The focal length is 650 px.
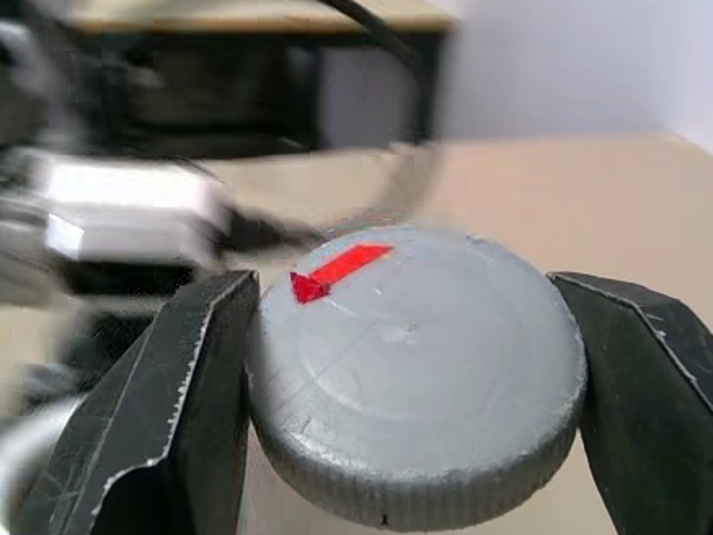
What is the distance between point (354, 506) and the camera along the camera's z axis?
3.00 inches

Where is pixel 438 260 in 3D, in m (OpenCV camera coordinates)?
(0.012, -0.001, 0.099)

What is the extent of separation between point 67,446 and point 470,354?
0.048 m

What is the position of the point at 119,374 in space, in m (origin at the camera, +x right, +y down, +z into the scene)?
(-0.026, 0.012, 0.070)

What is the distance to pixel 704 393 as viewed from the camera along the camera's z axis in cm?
6.5

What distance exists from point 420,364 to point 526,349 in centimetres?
1.4

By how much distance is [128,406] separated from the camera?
0.215 feet

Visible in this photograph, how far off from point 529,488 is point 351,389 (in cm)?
2.4

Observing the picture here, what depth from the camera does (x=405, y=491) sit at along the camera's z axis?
0.073 m

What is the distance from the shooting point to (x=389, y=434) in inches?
3.02

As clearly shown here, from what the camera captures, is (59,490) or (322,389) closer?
(59,490)

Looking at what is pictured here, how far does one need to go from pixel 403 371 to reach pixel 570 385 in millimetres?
21

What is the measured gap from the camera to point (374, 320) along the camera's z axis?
0.295 feet

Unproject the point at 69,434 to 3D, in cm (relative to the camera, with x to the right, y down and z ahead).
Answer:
(-2.9, 1.7, 6.5)

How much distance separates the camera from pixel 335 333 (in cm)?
8.9

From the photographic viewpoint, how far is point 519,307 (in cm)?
9.1

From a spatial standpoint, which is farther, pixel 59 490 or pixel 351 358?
pixel 351 358

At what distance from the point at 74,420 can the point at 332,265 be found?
0.045m

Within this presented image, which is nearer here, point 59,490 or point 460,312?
point 59,490

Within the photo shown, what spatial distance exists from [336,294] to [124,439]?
0.131 feet

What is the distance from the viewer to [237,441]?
83mm
